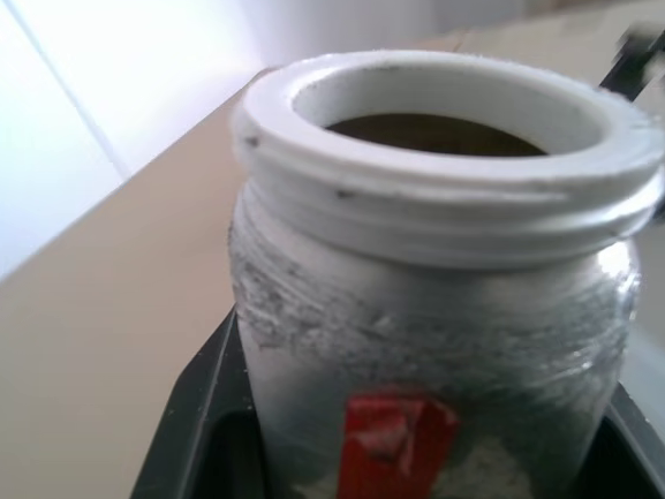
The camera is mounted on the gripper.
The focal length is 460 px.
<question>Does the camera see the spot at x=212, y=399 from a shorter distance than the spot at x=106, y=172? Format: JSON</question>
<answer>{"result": true}</answer>
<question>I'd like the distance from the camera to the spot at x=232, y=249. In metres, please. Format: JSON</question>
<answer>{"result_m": 0.063}</answer>
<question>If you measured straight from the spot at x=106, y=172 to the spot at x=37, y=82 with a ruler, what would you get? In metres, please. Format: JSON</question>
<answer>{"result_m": 0.137}</answer>
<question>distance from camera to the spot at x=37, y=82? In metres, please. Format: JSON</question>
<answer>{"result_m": 0.567}</answer>
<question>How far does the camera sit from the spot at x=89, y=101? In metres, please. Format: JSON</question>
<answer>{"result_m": 0.623}</answer>
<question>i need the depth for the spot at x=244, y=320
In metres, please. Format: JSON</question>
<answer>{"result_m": 0.062}</answer>
